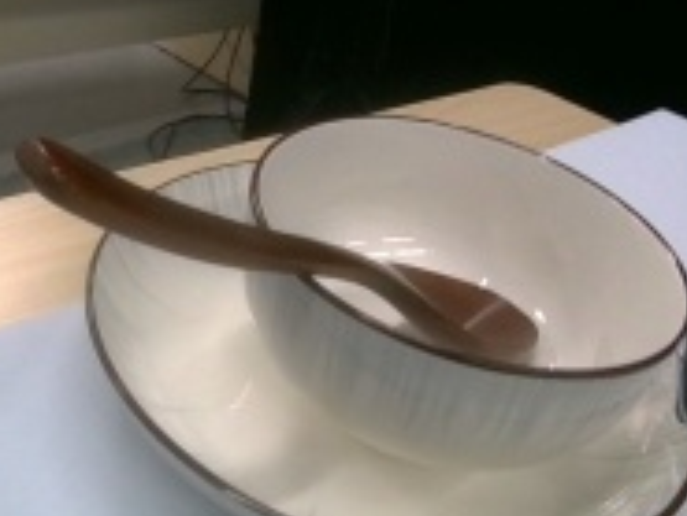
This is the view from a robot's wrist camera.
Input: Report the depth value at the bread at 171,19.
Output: This photo doesn't show any bread.
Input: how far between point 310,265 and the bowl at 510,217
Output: About 4.1 in.
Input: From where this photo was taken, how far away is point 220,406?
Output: About 9.1 in.
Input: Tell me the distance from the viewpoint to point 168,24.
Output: Estimated at 67.7 in.
